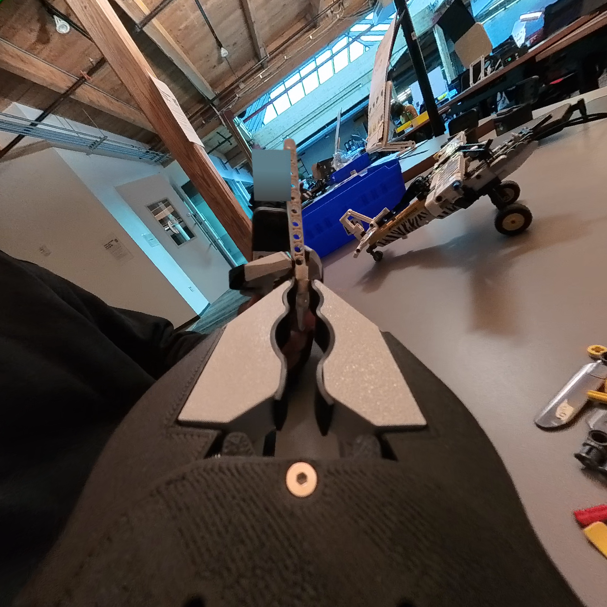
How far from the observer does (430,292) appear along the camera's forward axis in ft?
0.882

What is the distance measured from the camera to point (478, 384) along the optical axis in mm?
163

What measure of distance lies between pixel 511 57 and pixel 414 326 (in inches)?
110.29

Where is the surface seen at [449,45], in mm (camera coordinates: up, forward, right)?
(4559, 4503, 2574)

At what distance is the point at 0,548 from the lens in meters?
0.160

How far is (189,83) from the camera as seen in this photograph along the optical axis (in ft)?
14.838

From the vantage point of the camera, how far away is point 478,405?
0.503 feet

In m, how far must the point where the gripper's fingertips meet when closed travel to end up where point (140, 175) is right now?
5.836

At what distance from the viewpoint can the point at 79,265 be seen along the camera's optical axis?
3.820m

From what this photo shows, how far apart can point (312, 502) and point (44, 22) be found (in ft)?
14.976

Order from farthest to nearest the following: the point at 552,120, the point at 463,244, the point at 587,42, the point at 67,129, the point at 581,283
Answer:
the point at 67,129
the point at 587,42
the point at 552,120
the point at 463,244
the point at 581,283

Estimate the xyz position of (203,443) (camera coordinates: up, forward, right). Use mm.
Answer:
(-33, 59, -23)

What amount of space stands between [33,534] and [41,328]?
17.3 cm

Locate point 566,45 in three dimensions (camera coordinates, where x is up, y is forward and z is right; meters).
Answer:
(1.544, 1.527, 1.576)

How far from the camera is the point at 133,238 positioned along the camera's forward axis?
150.50 inches

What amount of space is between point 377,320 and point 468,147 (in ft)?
0.745

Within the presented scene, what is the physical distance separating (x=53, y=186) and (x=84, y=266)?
109.8cm

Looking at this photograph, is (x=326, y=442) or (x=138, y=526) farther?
(x=326, y=442)

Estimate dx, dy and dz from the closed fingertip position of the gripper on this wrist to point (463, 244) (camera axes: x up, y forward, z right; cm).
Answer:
(5.9, 16.2, 19.7)

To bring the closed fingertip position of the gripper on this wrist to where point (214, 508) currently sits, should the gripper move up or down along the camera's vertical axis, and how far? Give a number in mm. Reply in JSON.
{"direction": "down", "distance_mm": 51}

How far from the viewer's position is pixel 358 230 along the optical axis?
397 millimetres

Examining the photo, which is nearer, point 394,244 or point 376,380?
point 376,380

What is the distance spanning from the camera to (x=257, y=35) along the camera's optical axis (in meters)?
4.098

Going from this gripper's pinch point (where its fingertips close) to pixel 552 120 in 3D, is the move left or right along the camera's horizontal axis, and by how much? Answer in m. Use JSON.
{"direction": "right", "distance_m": 0.417}

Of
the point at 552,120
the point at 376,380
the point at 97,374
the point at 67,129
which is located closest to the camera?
the point at 376,380

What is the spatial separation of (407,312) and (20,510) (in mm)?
340

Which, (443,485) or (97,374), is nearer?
(443,485)
